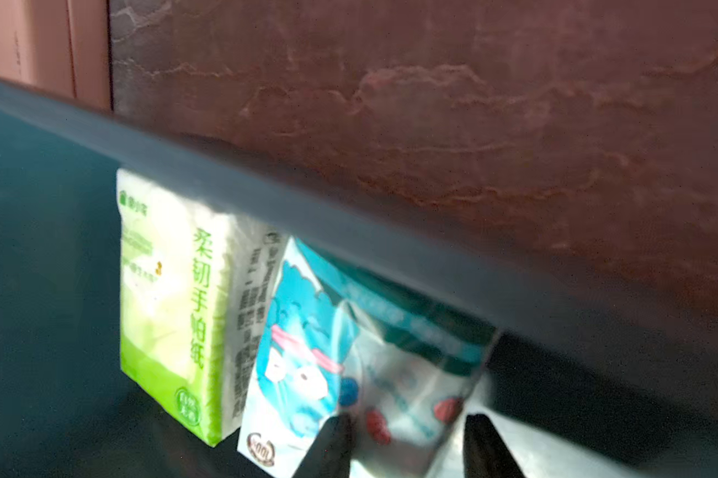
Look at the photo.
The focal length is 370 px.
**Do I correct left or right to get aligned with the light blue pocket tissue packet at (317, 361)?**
left

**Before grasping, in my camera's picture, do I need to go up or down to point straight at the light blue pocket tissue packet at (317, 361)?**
up

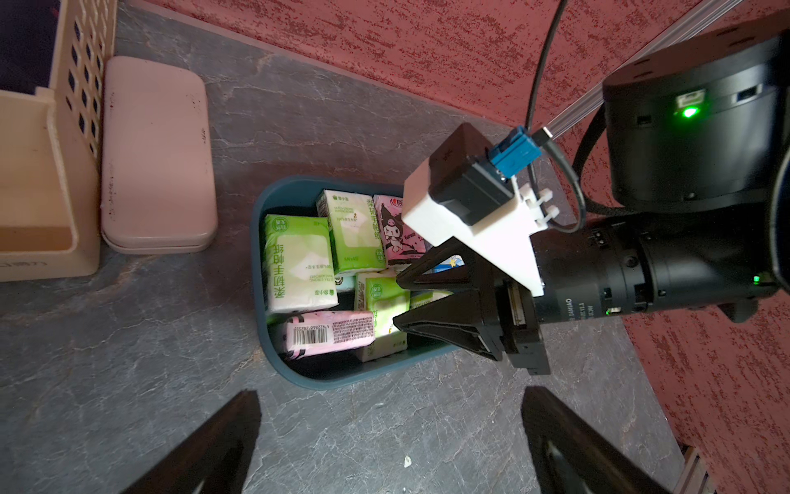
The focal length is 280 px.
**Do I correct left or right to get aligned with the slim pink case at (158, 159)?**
left

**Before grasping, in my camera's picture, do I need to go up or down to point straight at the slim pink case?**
up

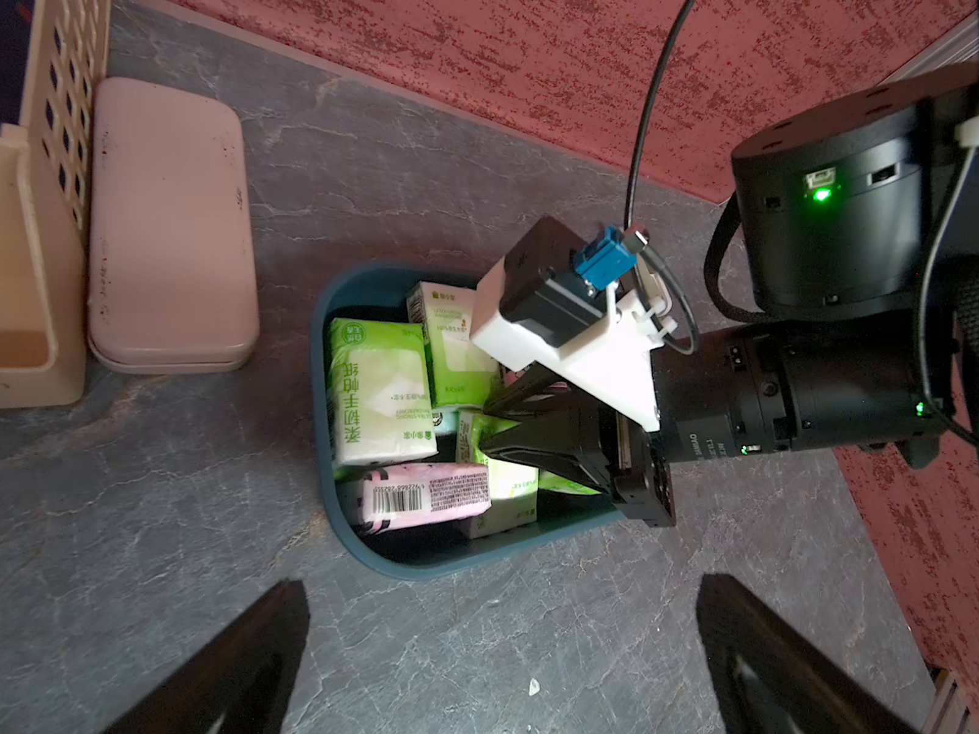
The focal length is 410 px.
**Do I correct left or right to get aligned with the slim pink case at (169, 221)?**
left

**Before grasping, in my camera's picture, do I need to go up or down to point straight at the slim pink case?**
up

